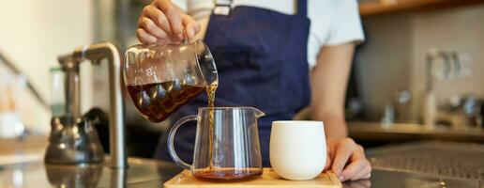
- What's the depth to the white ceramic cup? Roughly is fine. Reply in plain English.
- About 1.2 metres from the camera.
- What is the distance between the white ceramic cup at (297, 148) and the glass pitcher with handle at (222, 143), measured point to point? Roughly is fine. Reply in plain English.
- About 0.1 metres, straight-line.
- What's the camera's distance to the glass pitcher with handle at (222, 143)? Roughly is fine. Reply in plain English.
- 1.2 metres or so.
